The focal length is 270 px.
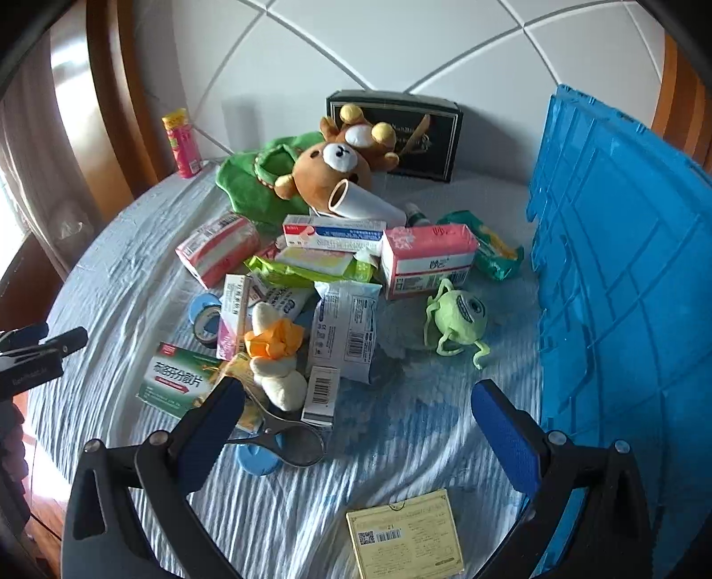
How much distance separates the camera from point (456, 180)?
0.560 m

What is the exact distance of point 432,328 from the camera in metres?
0.323

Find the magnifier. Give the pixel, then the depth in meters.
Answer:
[293, 443], 0.242 meters

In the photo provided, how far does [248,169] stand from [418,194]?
1.082 feet

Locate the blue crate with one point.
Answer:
[623, 276]

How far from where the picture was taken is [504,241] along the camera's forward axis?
434mm

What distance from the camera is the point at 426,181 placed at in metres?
0.546

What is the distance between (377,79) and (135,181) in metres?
0.819

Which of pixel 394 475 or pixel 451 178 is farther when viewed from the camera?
pixel 451 178

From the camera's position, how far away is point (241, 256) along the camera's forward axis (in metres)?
0.386

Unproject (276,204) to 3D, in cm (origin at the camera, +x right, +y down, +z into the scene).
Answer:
(-13.1, -15.9, 41.6)

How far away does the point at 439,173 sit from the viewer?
1.762 feet

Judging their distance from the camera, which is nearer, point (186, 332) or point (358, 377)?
point (358, 377)

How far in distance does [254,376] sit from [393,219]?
0.256 metres

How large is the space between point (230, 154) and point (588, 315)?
2.950 feet

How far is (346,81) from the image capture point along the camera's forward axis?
1.616 ft

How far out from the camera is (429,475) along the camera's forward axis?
226 millimetres

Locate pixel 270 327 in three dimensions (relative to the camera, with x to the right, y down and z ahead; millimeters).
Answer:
(-81, 24, 251)
